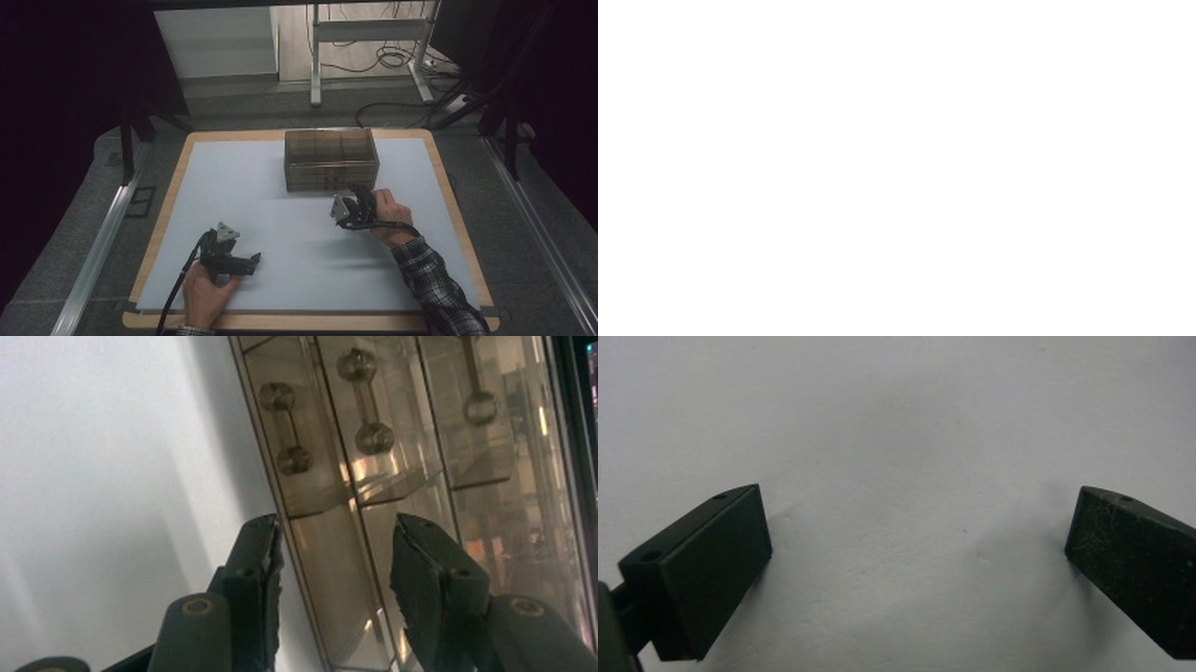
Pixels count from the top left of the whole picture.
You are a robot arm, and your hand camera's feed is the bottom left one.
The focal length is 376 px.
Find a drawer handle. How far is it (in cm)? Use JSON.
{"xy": [366, 400], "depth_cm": 13.0}
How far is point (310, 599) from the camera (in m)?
0.167
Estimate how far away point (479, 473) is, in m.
0.119
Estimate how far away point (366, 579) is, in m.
0.151
